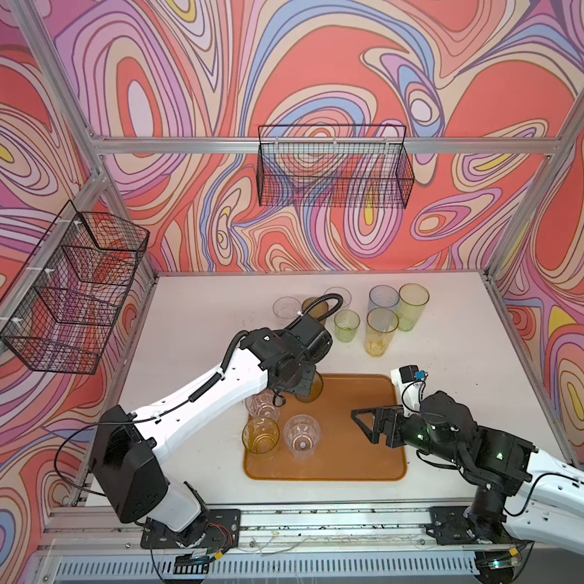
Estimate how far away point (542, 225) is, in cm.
102.8
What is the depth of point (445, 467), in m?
0.60
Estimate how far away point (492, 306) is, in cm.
115.0
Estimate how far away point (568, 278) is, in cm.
90.4
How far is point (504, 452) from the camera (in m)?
0.54
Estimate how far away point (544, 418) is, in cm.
90.9
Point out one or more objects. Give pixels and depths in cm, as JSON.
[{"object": "yellow short plastic glass", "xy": [260, 436], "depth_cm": 87.2}, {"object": "clear faceted glass front", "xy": [302, 432], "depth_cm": 86.1}, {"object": "green tall glass", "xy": [413, 298], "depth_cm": 98.8}, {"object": "yellow tall glass", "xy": [380, 331], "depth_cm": 90.9}, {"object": "bluish clear tall glass", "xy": [382, 295], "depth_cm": 101.7}]
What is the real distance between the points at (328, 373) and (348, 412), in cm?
29.5
